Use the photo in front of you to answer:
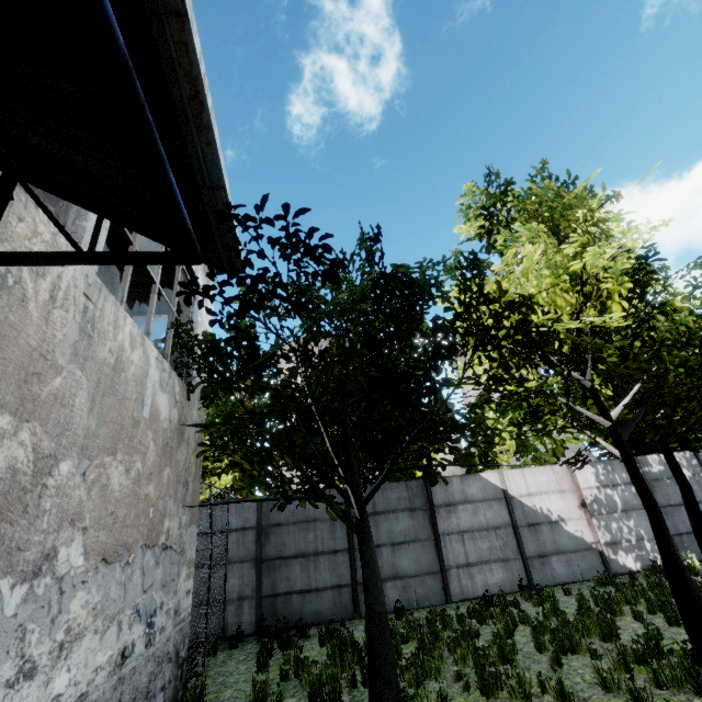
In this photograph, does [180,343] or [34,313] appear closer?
[34,313]

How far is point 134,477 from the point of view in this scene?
15.1ft

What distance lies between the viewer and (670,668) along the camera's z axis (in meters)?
5.00

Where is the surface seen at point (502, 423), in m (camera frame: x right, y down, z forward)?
(8.83, 4.24, 20.41)

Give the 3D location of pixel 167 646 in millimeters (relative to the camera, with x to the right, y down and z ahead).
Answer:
(-2856, 4596, 5457)

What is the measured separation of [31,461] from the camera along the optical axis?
112 inches

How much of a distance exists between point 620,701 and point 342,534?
25.5ft

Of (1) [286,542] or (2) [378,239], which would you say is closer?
(2) [378,239]

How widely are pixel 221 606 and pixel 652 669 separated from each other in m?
10.1

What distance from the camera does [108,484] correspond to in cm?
398

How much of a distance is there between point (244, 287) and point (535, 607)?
11236 millimetres

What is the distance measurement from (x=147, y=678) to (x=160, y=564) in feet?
4.36

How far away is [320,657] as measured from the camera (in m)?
7.82

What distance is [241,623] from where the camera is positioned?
33.3 feet

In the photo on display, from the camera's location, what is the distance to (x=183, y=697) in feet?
19.9

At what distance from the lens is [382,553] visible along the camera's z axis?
11.3 metres

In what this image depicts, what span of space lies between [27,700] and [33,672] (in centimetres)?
17

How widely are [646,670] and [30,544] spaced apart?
7.98m

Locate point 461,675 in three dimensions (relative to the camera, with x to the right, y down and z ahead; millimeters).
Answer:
(1886, 5544, 6004)

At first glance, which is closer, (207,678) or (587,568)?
(207,678)

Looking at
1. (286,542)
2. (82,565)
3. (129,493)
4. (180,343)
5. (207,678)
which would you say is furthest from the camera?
(286,542)

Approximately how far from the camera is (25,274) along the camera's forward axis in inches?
113

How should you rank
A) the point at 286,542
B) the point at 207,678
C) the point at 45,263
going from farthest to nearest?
the point at 286,542 → the point at 207,678 → the point at 45,263
